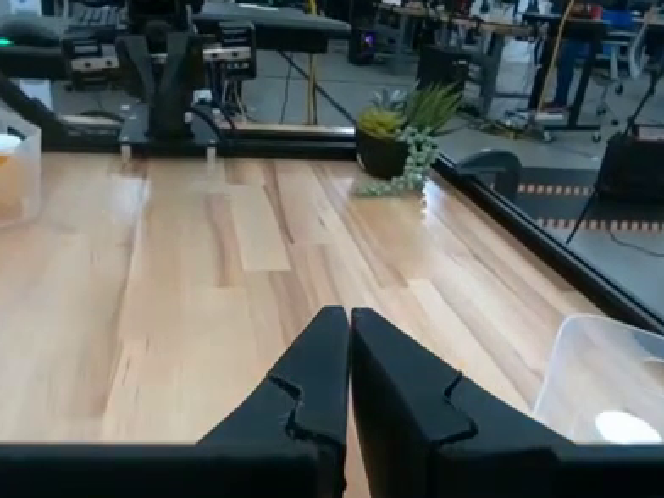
1. Is the spot at [536, 68] farther from the camera than the spot at [483, 254]?
[A] Yes
[B] No
[A] Yes
2. Is the spot at [607, 85] farther from the camera than the spot at [68, 285]?
[A] Yes
[B] No
[A] Yes
3. Is the spot at [202, 117] farther from the camera than the spot at [359, 95]?
[A] Yes
[B] No
[B] No
